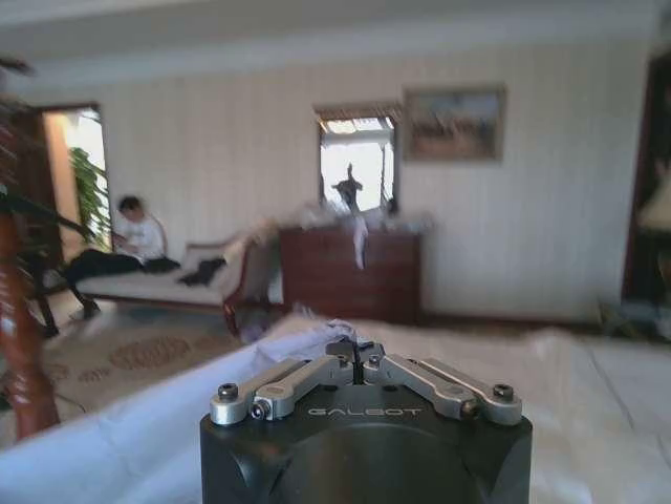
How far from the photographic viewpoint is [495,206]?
343.2cm

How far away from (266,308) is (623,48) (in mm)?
3641

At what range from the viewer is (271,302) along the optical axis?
4.134 meters

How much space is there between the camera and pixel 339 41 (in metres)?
3.528

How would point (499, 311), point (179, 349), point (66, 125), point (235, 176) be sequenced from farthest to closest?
point (66, 125), point (235, 176), point (499, 311), point (179, 349)

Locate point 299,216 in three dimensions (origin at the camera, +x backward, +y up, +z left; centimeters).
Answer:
(-346.7, 32.0, 26.6)

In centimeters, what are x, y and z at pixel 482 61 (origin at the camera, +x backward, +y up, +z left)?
(-326.2, 154.6, -121.4)

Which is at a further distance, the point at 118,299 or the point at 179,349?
the point at 118,299

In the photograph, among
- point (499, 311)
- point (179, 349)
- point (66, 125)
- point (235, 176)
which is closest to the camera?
point (179, 349)

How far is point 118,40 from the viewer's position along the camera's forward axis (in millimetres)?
3864

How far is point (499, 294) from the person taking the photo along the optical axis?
3550 mm

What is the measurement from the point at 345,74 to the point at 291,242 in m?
1.537

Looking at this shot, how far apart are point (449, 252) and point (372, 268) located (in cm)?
77.8

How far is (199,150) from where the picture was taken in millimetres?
4058

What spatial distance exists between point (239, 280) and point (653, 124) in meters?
3.295

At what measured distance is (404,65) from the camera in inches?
134.80

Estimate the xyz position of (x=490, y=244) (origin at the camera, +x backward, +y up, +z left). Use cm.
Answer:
(-350.0, 9.1, -135.9)

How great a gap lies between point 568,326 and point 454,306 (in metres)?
0.931

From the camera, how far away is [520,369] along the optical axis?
4.825 feet

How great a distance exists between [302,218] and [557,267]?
2155mm

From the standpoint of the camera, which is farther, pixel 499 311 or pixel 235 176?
pixel 235 176

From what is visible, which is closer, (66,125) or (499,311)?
(499,311)

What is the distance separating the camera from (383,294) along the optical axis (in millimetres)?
3305
